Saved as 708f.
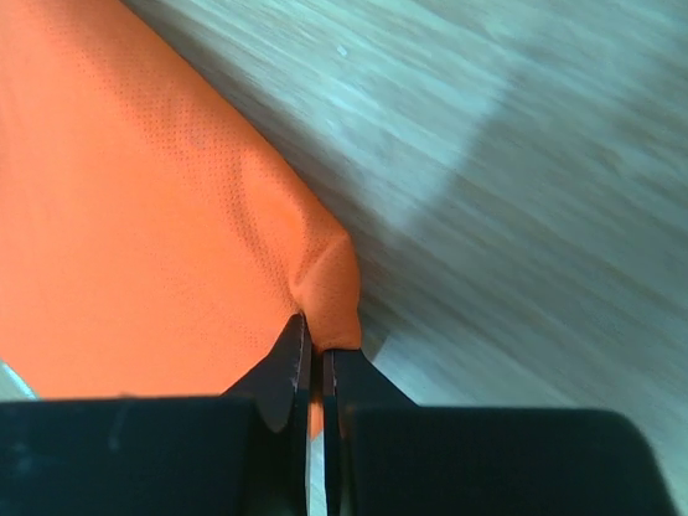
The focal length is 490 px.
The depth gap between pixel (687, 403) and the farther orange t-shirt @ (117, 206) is 4.9 centimetres.
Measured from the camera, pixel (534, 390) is 12.8 centimetres away.
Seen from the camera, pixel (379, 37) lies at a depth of 11.5 centimetres.
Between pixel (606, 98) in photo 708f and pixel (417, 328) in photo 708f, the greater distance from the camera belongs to pixel (417, 328) in photo 708f.
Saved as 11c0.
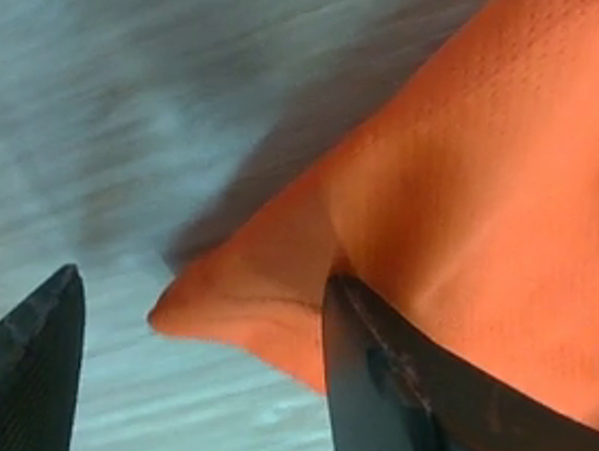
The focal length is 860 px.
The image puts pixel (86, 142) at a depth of 13.5 centimetres.
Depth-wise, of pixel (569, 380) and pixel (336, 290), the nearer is pixel (336, 290).
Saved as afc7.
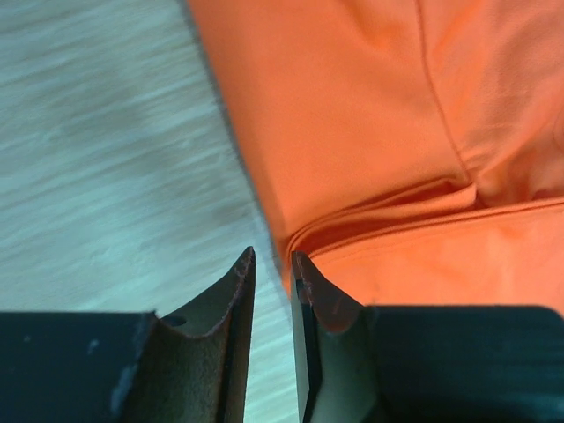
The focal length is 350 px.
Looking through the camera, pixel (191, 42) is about 13.9 centimetres away.
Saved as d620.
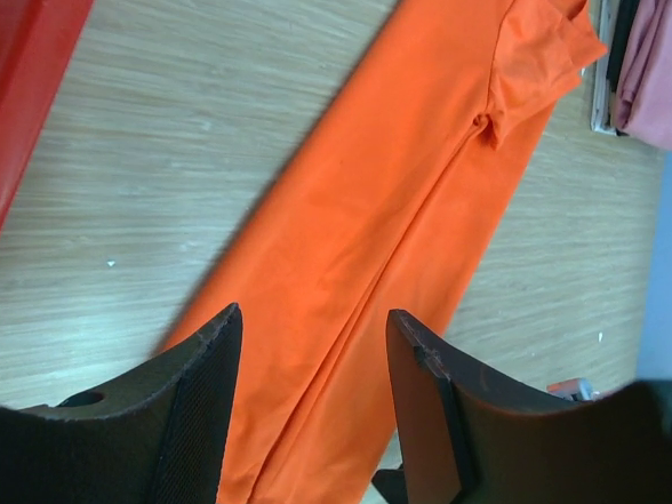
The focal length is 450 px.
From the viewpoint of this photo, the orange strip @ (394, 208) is 36.2 centimetres away.
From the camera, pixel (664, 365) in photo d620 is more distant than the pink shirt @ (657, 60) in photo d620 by 26.4 centimetres.
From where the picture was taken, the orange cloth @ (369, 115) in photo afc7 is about 16.6 centimetres away.
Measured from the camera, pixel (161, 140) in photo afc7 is 15.0 centimetres away.
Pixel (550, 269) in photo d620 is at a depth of 54.1 centimetres.
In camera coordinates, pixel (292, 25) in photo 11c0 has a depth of 12.1 centimetres.
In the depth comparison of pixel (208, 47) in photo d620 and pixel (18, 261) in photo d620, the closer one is pixel (18, 261) in photo d620.
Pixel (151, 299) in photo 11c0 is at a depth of 15.8 centimetres.
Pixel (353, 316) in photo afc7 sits 7.4 centimetres from the camera.
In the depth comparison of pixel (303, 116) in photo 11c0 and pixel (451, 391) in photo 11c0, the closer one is pixel (451, 391) in photo 11c0.
